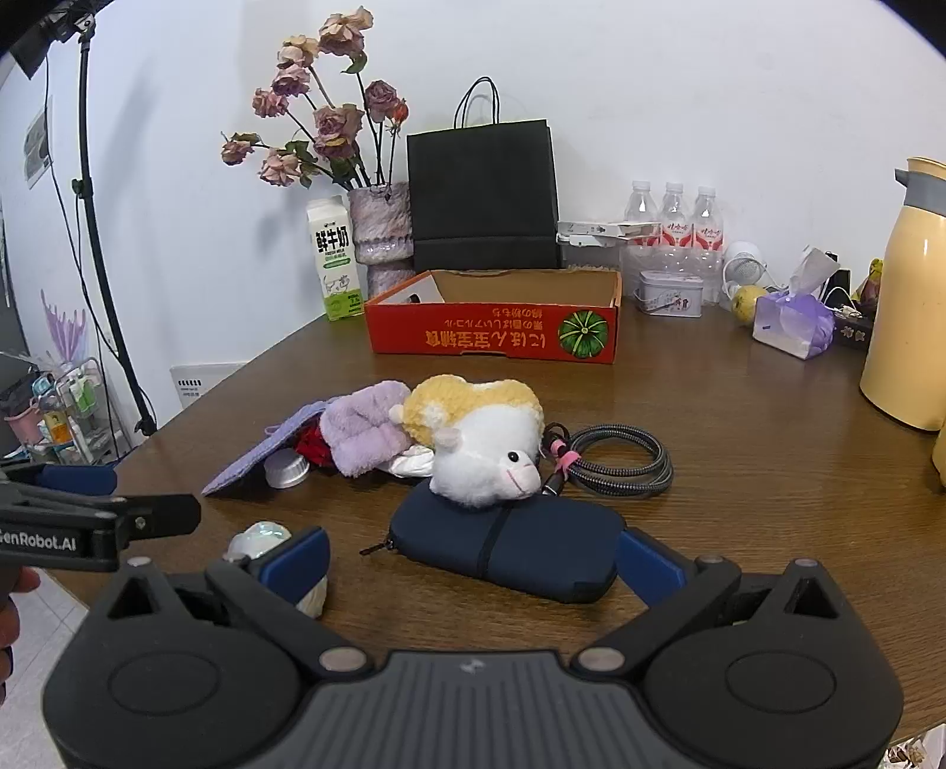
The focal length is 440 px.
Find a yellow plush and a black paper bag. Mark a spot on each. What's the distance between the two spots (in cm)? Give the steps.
Yellow plush: at (444, 398), depth ≈ 30.6 cm
Black paper bag: at (484, 201), depth ≈ 65.9 cm
Difference in the image plane ≈ 35.4 cm
Depth difference = 65.9 − 30.6 = 35.3 cm
Distance = √(difference in the image plane² + depth difference²) = √(35.4² + 35.3²) = 50.0 cm
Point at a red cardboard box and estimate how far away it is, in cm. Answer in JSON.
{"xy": [517, 313], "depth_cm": 49.6}
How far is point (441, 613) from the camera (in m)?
0.229
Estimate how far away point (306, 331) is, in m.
0.737
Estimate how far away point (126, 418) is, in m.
1.405
